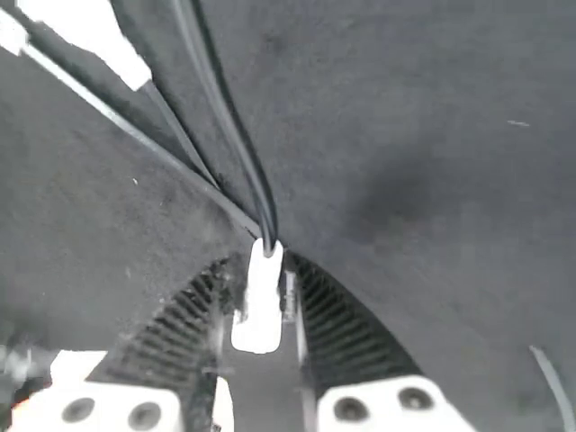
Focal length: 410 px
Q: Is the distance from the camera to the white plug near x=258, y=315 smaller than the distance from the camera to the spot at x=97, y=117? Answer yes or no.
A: Yes
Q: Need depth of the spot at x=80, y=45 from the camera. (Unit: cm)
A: About 14 cm
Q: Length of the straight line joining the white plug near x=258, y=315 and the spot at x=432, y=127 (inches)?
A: About 3 in
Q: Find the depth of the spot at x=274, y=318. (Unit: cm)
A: About 12 cm
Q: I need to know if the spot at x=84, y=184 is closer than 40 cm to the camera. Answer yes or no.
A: Yes
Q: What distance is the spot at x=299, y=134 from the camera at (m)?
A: About 0.15 m
